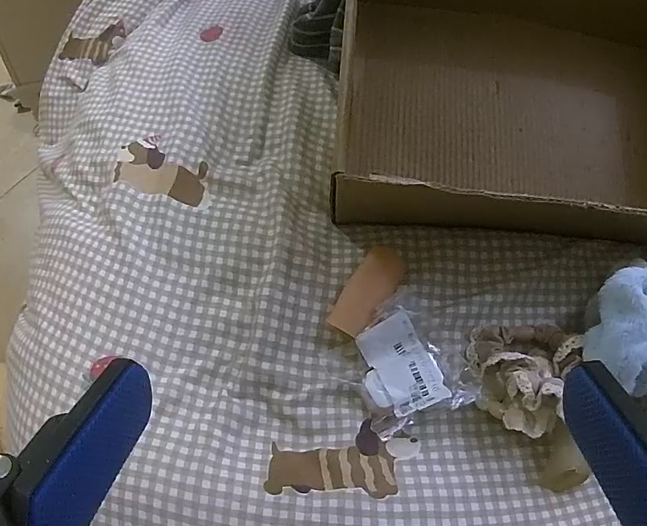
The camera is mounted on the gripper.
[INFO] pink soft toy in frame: no
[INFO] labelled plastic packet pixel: (x=403, y=374)
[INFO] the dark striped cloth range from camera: 352 mm
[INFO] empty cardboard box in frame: yes
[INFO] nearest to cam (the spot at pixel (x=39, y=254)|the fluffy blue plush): the fluffy blue plush
